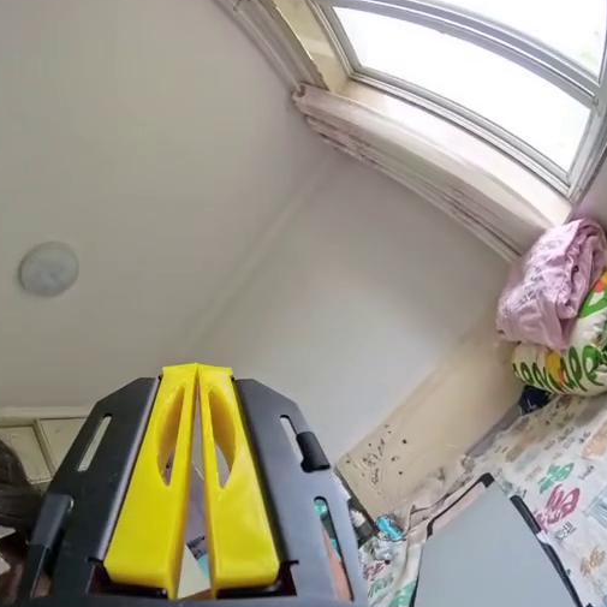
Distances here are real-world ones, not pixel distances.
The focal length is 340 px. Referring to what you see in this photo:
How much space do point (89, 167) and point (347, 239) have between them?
2.22 m

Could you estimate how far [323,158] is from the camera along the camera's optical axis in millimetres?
3337

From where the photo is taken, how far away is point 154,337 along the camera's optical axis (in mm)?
3132

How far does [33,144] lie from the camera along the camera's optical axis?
1.39 meters

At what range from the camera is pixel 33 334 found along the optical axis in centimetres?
201.1

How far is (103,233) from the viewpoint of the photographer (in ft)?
6.83

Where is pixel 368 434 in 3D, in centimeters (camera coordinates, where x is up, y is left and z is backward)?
(-106.6, -59.2, -278.3)

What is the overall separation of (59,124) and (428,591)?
2.83 meters

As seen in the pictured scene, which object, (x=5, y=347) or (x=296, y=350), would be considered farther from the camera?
(x=296, y=350)

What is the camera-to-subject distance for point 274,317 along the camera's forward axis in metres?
3.35

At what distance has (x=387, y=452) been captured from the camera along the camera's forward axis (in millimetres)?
2656

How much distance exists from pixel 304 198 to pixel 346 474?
102.46 inches

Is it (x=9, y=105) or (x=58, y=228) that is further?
(x=58, y=228)

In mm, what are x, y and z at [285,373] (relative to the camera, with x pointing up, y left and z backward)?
(-643, 159, -3166)

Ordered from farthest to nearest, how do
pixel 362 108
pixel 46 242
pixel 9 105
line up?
pixel 362 108
pixel 46 242
pixel 9 105

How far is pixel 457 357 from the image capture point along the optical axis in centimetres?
267.1

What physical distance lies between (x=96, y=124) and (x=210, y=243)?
1.47 metres

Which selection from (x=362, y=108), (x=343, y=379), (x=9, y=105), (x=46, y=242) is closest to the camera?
(x=9, y=105)

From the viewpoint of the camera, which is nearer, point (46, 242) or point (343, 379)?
point (46, 242)

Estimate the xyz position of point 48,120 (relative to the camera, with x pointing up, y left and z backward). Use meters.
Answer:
(1.094, 1.260, -1.394)

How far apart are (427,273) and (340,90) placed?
1.58 m

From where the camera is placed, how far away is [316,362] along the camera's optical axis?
3074 millimetres

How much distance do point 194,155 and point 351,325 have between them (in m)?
1.85
